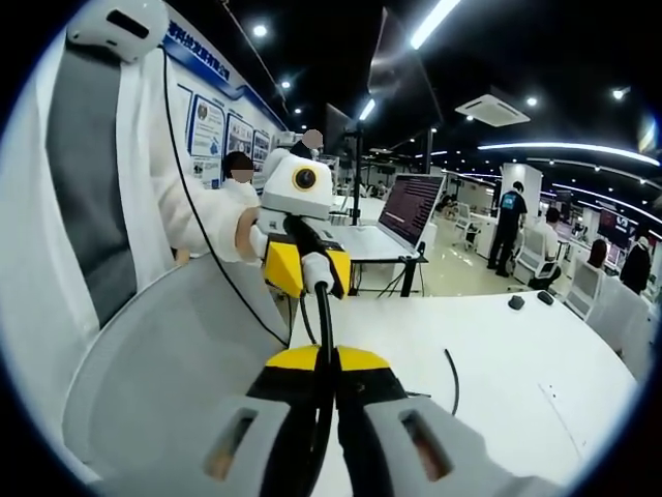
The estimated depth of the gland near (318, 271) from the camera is 14.2 centimetres.
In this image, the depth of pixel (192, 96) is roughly 137.8 centimetres.
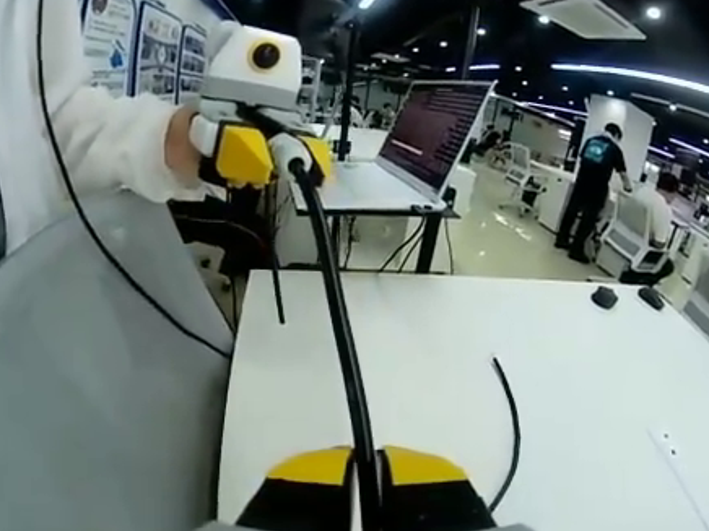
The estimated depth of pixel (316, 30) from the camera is 120.7 centimetres.
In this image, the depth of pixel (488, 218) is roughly 383.0 centimetres.
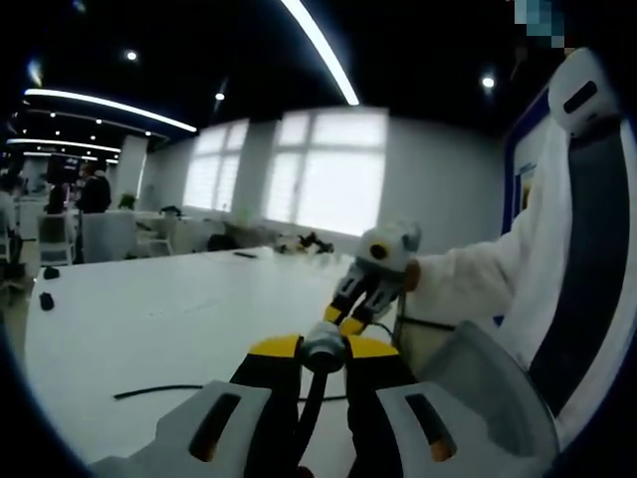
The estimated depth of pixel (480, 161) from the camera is 190.5 centimetres.
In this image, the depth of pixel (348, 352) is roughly 9.2 centimetres.
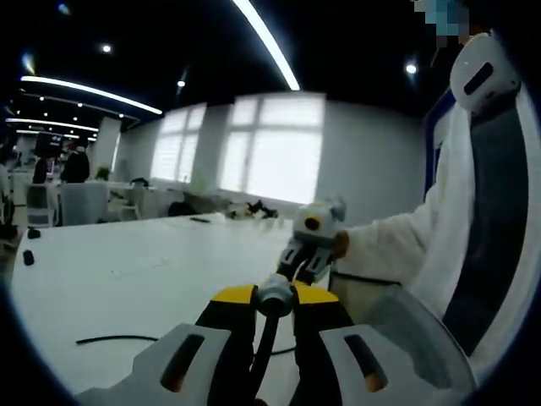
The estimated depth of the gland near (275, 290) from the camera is 9.4 centimetres.
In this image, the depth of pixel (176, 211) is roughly 149.6 centimetres.
